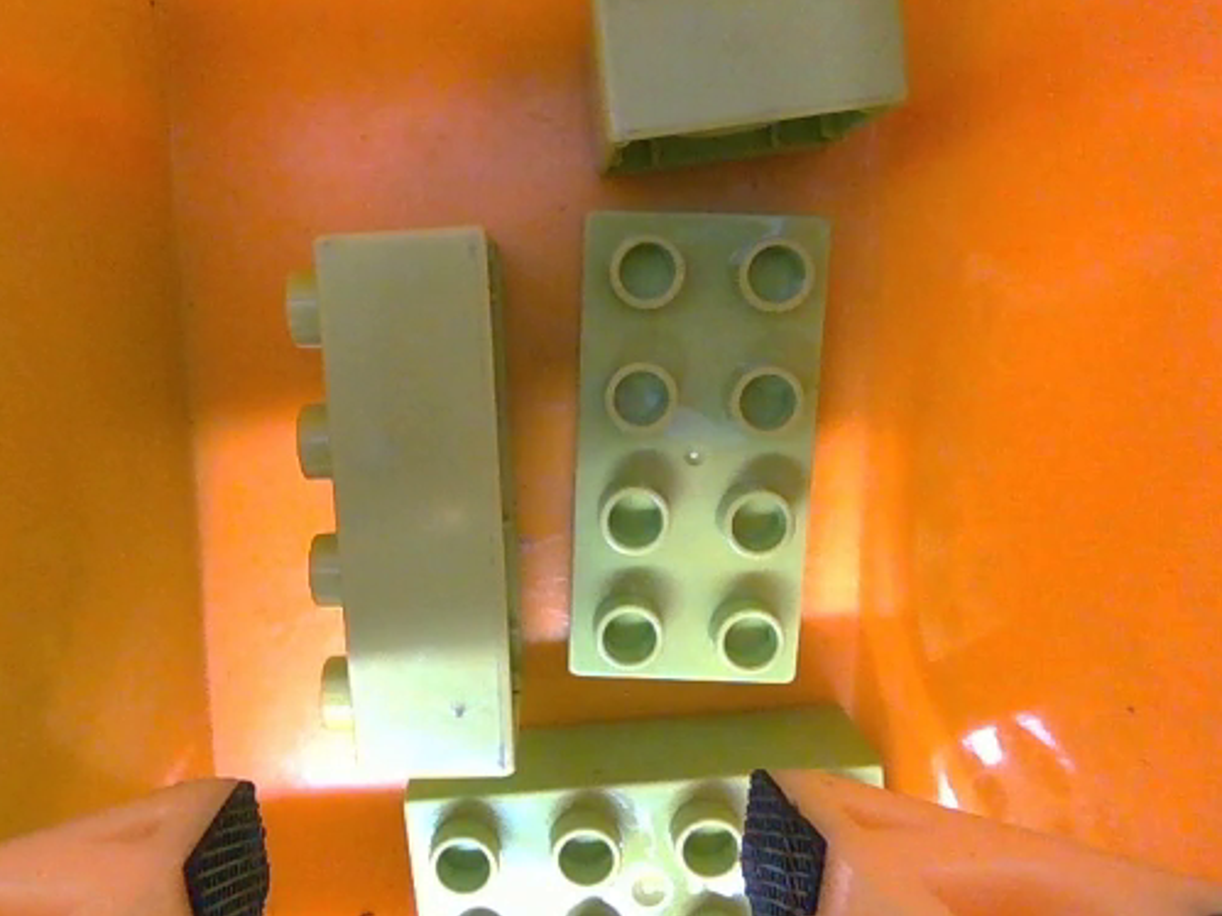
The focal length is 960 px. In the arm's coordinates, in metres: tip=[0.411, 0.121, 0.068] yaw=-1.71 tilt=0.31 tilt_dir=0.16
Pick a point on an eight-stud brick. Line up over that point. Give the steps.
Eight-stud brick: at (696, 444)
Going straight down, the gripper lands at: (519, 738)
Error right in the image: about 0.023 m
Error up in the image: about 0.032 m
Image right, in the arm's axes = (cos(yaw), sin(yaw)) = (cos(-1.71), sin(-1.71)) = (-0.139, -0.990)
Image up, in the arm's axes = (-sin(yaw), cos(yaw)) = (0.990, -0.139)
Move = error right * image right + error up * image up = 0.023 * (-0.139, -0.990) + 0.032 * (0.990, -0.139) = (0.028, -0.027) m
New position = tip + move = (0.411, 0.121) + (0.028, -0.027) = (0.439, 0.094) m
Length of the move = sqrt(0.028^2 + (-0.027)^2) = 0.039 m
Lined up already (within 0.02 m)? 0.039 >= 0.02, so no
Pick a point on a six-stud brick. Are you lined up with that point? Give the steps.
Six-stud brick: at (611, 860)
Going straight down, the gripper lands at: (519, 738)
Error right in the image: about 0.011 m
Error up in the image: about -0.022 m
Image right, in the arm's axes = (cos(yaw), sin(yaw)) = (cos(-1.71), sin(-1.71)) = (-0.139, -0.990)
Image up, in the arm's axes = (-sin(yaw), cos(yaw)) = (0.990, -0.139)
Move = error right * image right + error up * image up = 0.011 * (-0.139, -0.990) + (-0.022) * (0.990, -0.139) = (-0.023, -0.008) m
New position = tip + move = (0.411, 0.121) + (-0.023, -0.008) = (0.388, 0.113) m
Length of the move = sqrt((-0.023)^2 + (-0.008)^2) = 0.024 m
Lined up (within 0.02 m)? 0.024 >= 0.02, so no
